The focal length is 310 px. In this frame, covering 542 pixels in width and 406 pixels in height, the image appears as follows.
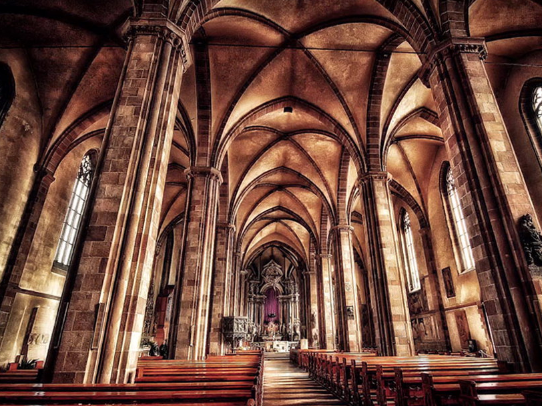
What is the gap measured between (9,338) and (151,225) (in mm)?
9968

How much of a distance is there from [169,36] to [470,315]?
1528 cm

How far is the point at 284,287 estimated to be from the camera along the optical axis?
36875 mm

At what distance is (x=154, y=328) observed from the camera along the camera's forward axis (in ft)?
71.8

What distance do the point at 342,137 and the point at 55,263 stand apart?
43.3ft

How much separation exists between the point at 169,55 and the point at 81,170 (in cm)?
1095

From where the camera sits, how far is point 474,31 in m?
9.48

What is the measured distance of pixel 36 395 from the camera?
93.6 inches

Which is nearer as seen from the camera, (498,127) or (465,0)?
(498,127)

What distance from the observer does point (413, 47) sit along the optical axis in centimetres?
812

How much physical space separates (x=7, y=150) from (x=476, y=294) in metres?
18.5

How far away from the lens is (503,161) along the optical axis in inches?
216

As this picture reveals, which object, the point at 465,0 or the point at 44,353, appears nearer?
the point at 465,0

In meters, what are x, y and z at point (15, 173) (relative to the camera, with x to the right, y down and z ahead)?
(-8.82, -1.03, 11.00)

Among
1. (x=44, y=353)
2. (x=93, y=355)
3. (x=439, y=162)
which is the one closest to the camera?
(x=93, y=355)

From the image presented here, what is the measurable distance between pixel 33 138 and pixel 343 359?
503 inches

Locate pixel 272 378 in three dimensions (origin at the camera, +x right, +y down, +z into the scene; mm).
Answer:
(44, 6418, 11352)

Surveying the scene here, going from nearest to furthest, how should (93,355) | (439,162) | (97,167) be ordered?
(93,355) → (97,167) → (439,162)

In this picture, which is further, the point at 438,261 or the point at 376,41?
the point at 438,261

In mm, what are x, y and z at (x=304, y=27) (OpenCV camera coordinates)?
(1126, -5814, 10550)

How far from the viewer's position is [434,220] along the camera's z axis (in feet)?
53.1

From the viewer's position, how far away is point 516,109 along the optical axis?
1052 cm

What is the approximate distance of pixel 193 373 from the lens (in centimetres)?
436
